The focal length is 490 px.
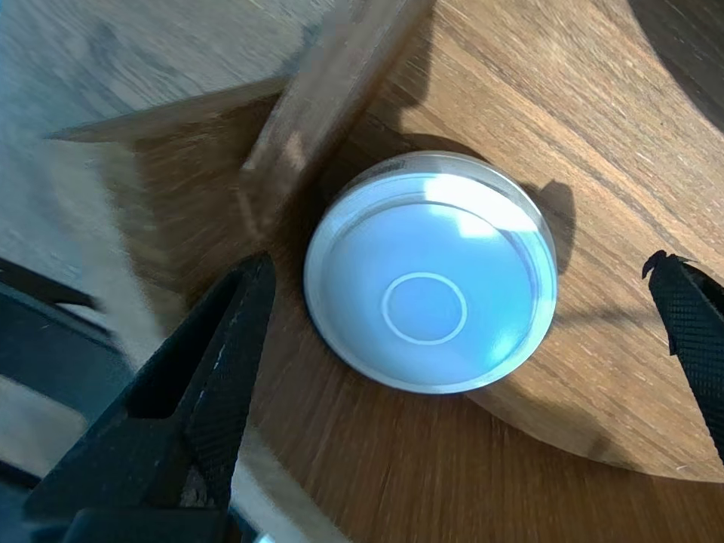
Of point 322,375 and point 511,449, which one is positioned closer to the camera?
point 322,375

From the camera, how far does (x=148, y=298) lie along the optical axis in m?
0.105

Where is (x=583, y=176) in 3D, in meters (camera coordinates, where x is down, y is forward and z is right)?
(-0.035, 0.175, 0.081)

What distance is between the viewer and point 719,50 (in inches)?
5.87

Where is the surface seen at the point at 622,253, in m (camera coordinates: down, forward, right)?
(-0.007, 0.184, 0.102)

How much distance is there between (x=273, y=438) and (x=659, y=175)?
0.157 metres

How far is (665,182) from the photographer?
0.169 m

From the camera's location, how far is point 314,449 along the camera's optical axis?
5.52 inches

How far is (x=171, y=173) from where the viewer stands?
10.7 centimetres

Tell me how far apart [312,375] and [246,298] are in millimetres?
60

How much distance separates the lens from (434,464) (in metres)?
0.182

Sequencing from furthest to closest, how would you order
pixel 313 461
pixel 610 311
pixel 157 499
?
pixel 610 311 → pixel 313 461 → pixel 157 499

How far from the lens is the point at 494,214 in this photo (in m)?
0.131

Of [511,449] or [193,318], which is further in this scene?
[511,449]

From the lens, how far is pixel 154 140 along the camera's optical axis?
102 millimetres

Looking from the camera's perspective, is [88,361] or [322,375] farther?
[88,361]

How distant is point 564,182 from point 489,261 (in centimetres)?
6.5

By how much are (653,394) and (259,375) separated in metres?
0.178

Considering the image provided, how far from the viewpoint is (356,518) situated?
141mm

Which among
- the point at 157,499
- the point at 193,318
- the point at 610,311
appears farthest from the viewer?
the point at 610,311

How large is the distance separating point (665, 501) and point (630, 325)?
3.61 inches

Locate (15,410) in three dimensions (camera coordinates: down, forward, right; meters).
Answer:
(0.070, 0.258, -0.174)

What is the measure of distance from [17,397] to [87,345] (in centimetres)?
5.5
